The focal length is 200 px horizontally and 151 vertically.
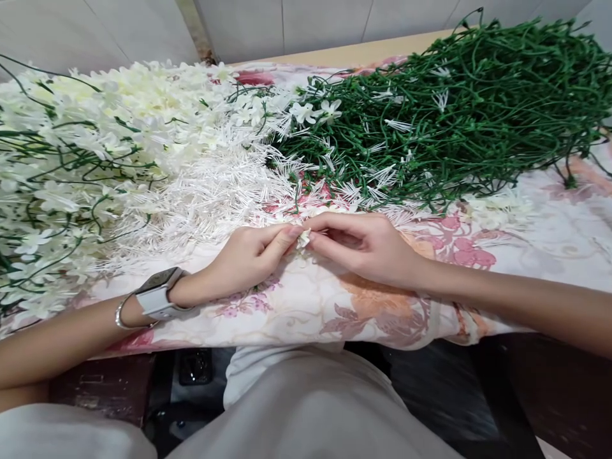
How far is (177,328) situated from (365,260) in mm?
203

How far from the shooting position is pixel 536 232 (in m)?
0.253

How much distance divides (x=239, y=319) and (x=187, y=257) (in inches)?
4.18

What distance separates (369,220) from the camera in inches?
6.38

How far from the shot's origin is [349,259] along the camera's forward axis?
6.39 inches

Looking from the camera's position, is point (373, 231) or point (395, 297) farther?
point (395, 297)

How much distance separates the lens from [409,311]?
0.678ft

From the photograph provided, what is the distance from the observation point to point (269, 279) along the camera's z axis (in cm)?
20.9

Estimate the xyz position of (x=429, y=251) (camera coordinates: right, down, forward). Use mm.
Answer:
(122, 30, 230)

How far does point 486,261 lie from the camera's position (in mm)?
236

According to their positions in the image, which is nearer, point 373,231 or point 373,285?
point 373,231

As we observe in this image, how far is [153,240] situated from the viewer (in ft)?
0.665

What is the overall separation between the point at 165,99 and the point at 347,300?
1.393ft

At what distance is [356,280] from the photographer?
0.216m

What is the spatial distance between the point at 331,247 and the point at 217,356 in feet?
1.896

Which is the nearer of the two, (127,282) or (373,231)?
(373,231)

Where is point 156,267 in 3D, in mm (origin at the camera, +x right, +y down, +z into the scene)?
(-174, 59, 206)

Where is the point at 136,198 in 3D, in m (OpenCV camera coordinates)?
(-0.167, -0.041, 0.170)

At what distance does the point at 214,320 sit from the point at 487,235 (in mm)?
305

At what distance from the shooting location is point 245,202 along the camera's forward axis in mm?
222

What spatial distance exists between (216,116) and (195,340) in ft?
1.099
